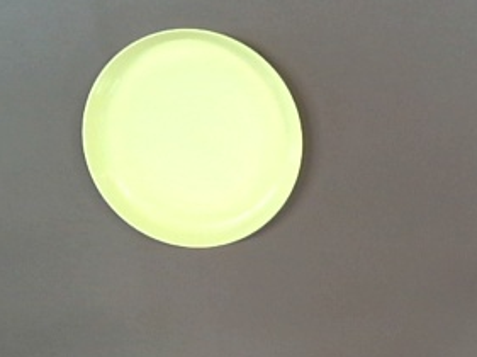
### How broad is the yellow plate at pixel (192,138)?
roughly 18 centimetres

### What depth does the camera see the yellow plate at pixel (192,138) at?
roughly 57 centimetres

